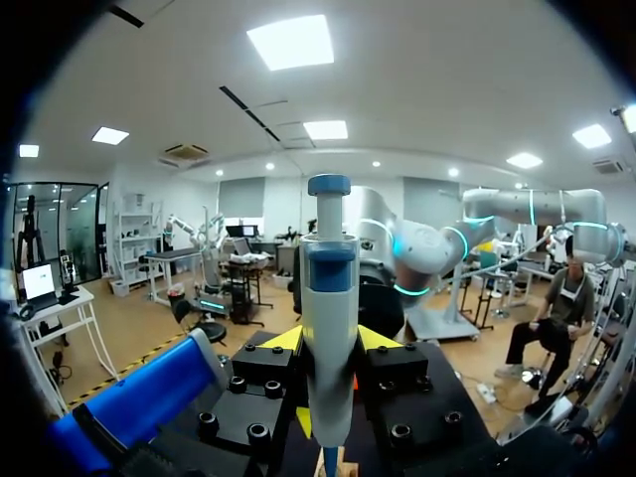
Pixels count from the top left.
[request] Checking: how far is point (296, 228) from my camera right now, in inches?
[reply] Around 216.9 in
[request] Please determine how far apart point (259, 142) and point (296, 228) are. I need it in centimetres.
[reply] Around 268.2 cm
